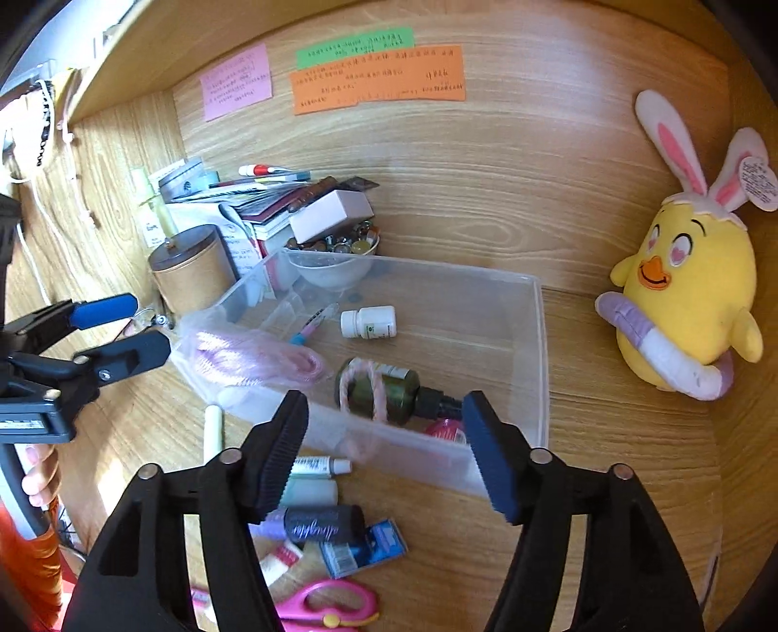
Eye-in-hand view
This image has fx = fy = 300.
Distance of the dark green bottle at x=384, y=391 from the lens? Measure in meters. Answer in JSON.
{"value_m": 0.188}
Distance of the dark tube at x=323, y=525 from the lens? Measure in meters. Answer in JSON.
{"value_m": 0.138}
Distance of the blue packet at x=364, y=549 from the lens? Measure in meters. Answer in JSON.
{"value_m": 0.143}
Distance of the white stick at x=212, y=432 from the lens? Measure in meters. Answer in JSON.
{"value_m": 0.219}
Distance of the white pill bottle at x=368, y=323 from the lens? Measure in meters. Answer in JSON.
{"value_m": 0.270}
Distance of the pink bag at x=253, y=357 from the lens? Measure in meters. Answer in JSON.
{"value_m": 0.155}
